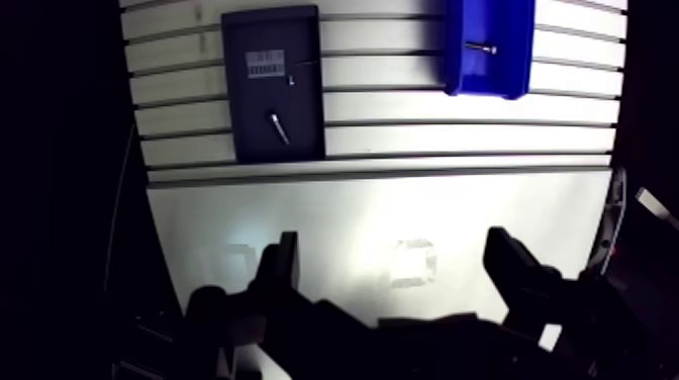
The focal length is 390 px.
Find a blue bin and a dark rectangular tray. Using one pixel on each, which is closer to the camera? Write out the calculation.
Blue bin: pixel (457, 62), depth ≈ 44.3 cm
Dark rectangular tray: pixel (302, 136), depth ≈ 54.1 cm
Comparison: 44.3 < 54.1
Closer to the camera: blue bin
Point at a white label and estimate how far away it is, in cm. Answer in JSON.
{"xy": [265, 65], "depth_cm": 49.8}
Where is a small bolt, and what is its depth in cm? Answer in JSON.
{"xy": [277, 126], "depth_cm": 52.5}
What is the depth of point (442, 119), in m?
0.540
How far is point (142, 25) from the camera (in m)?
0.473
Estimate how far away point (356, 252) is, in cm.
61.6
